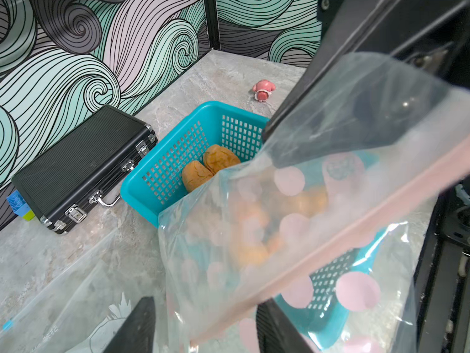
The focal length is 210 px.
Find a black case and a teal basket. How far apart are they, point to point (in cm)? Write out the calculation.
Black case: at (63, 182), depth: about 45.4 cm
Teal basket: at (220, 124), depth: about 46.2 cm
Offset across the image: about 35.8 cm
Depth offset = 46.2 - 45.4 = 0.8 cm
Distance = sqrt(offset across the image^2 + depth offset^2) = sqrt(35.8^2 + 0.8^2) = 35.8 cm
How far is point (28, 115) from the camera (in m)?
0.492
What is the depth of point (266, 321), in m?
0.081
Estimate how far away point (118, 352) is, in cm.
6.4
